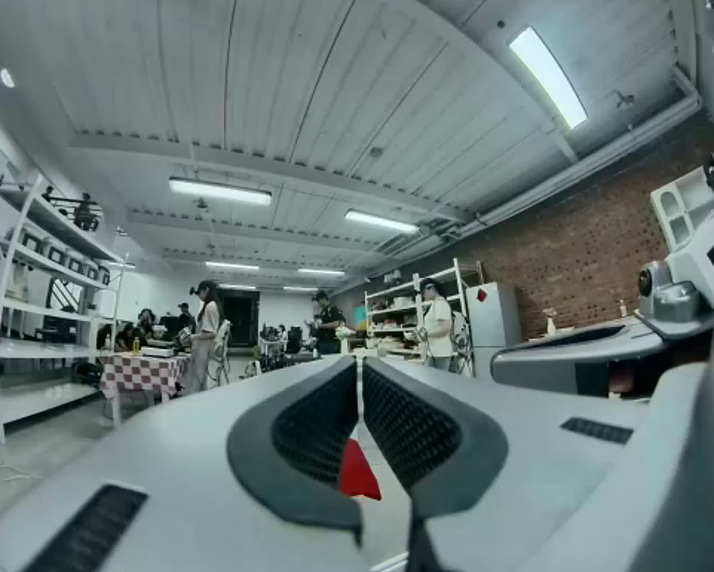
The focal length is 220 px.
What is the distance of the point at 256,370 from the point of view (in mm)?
4868

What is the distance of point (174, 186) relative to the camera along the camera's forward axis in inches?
75.96

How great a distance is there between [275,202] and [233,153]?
1.171m

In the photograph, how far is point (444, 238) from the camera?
393.9 cm

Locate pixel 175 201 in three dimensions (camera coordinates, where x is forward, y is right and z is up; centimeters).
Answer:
(281.4, -291.4, 122.8)

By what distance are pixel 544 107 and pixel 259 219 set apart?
4.330 metres

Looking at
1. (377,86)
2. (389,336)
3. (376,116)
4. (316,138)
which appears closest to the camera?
(377,86)

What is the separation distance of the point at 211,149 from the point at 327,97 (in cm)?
143.1

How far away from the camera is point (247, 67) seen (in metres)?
1.128

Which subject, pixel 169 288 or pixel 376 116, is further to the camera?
pixel 169 288

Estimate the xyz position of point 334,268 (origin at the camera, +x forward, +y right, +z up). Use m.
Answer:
(5.840, -0.588, 0.462)

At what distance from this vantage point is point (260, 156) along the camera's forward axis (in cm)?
216.3

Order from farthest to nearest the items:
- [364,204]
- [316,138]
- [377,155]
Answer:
[364,204], [377,155], [316,138]

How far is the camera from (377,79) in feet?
4.421

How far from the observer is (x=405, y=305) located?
15.290 ft

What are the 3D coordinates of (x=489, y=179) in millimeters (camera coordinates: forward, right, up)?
(2712, 1950, 1497)

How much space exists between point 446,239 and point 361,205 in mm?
1798

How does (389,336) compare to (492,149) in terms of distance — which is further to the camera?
(389,336)

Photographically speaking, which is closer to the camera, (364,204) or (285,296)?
(364,204)

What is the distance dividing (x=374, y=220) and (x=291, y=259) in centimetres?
316.1

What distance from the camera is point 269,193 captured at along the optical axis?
7.731 feet

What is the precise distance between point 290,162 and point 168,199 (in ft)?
7.416

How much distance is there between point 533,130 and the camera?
174.4 cm
